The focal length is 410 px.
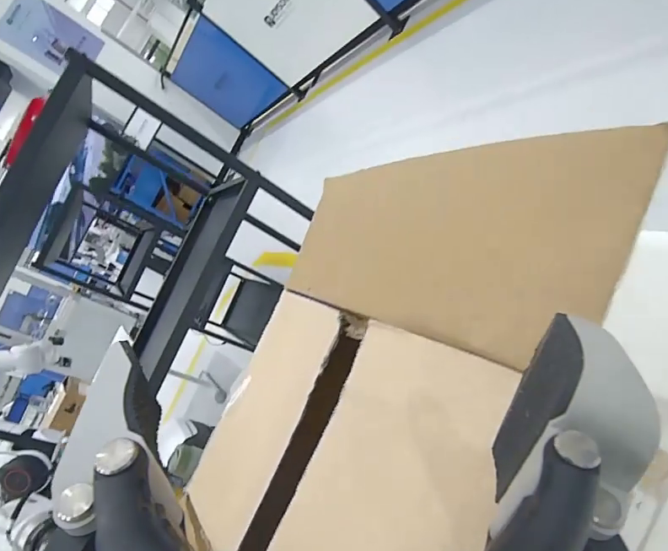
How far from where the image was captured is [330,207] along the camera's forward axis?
0.386 meters

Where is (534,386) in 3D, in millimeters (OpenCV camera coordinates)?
(43, 25, 86)

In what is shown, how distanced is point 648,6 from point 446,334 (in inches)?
63.35

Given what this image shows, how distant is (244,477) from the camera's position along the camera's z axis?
12.07 inches

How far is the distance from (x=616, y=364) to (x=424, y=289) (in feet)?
0.528

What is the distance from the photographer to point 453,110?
1.762m

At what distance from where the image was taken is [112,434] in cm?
8.6

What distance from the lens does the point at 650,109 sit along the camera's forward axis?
1.039 m

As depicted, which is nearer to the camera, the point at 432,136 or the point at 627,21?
the point at 627,21

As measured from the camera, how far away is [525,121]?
1.389 m

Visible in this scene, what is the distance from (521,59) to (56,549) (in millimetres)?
1906

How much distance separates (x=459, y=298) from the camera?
21.4 cm

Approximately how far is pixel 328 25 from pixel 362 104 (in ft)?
2.690

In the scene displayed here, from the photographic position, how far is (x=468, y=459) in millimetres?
169

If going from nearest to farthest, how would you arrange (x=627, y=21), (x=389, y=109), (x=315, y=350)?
(x=315, y=350) < (x=627, y=21) < (x=389, y=109)

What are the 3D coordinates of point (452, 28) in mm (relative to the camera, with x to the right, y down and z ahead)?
(606, -1279, 2144)

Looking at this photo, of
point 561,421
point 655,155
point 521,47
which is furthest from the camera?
point 521,47

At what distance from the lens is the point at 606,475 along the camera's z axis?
7.1 cm

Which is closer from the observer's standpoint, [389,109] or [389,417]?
[389,417]

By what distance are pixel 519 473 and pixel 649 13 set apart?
167.5 centimetres

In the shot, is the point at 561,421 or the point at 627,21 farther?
the point at 627,21

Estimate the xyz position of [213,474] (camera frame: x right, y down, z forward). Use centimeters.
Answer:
(-10.7, 17.7, 35.2)

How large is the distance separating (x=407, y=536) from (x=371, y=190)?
9.51 inches
